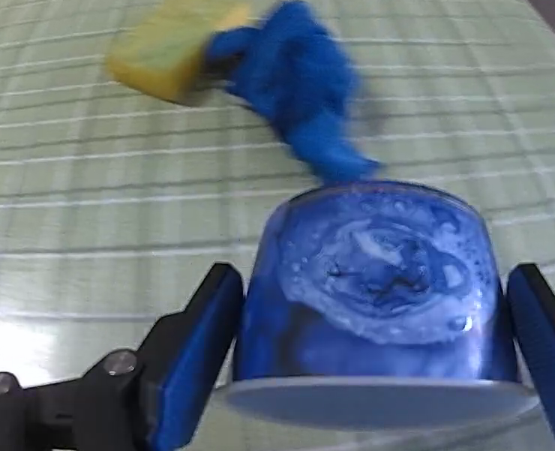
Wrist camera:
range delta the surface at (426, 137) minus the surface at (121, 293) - 50 millimeters
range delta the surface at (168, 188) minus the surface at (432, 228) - 144 millimeters
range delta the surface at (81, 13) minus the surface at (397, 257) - 249 millimeters
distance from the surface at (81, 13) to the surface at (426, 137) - 307 millimeters
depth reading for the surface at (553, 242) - 221 millimeters
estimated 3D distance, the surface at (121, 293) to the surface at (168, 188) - 64 millimeters
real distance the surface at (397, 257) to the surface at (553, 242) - 175 millimeters
